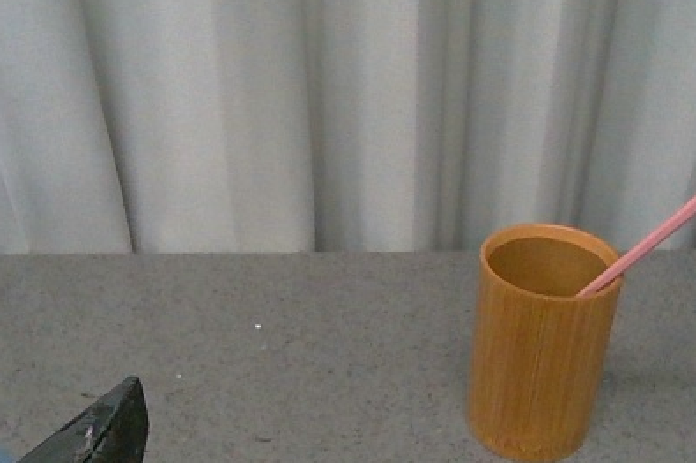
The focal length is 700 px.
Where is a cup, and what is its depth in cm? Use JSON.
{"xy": [541, 340], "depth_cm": 38.6}
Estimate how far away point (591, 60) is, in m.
0.604
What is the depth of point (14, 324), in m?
0.560
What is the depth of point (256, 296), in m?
0.589
